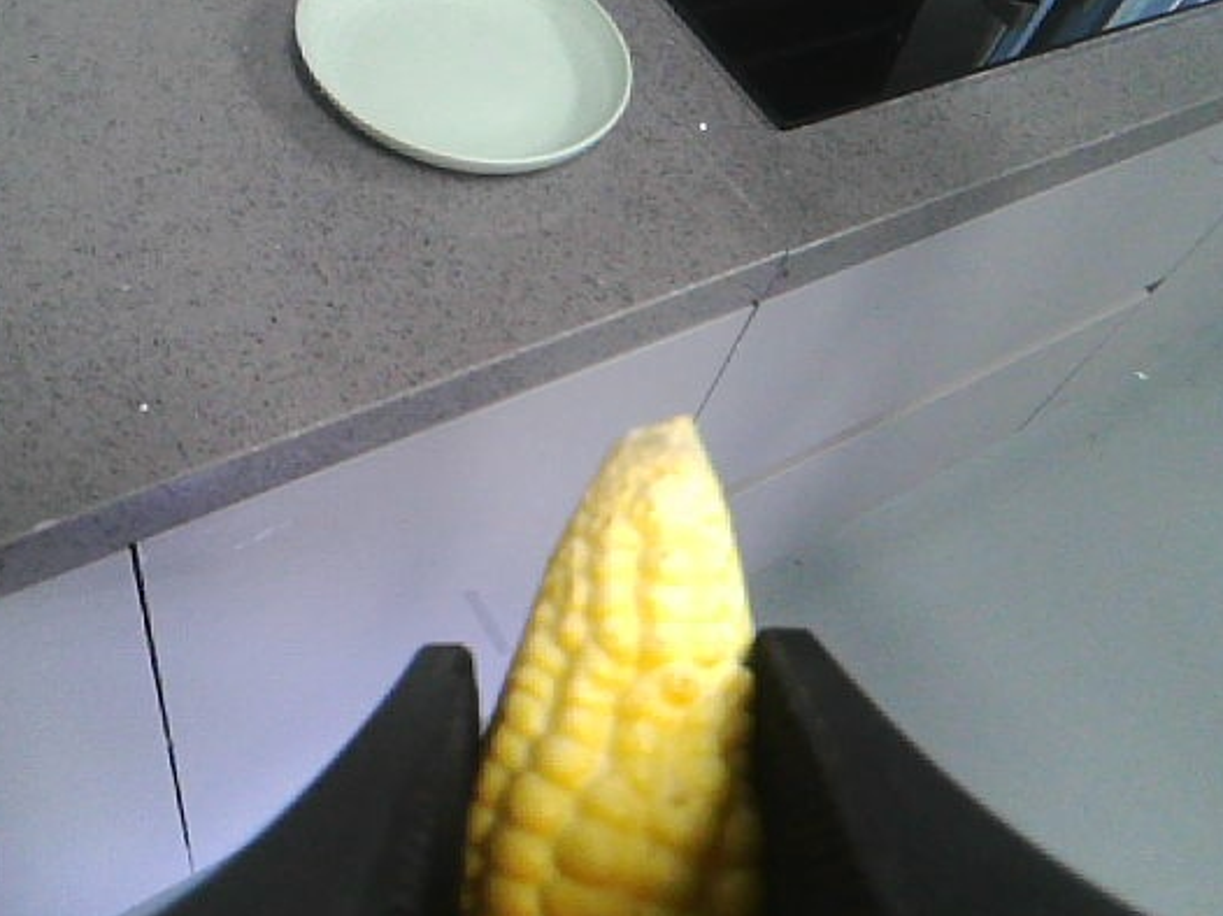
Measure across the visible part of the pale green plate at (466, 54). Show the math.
Real span ≈ 19.8 cm
Edge pixels: (295, 12), (629, 95)
Span in pixels = √((629 − 295)² + (95 − 12)²) = 344 px
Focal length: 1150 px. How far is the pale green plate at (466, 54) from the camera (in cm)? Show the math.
Depth = focal length × real span / span in pixels = 1150 × 19.8 / 344 = 66.2 cm
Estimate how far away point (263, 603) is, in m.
0.681
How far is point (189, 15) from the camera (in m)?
0.675
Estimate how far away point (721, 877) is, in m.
0.074
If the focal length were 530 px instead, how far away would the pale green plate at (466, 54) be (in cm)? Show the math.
Depth = focal length × real span / span in pixels = 530 × 19.8 / 344 = 30.5 cm
